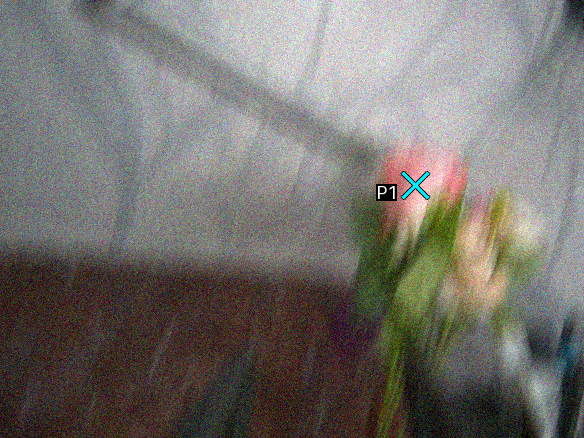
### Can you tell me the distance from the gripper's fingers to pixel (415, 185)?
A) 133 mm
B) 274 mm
A)

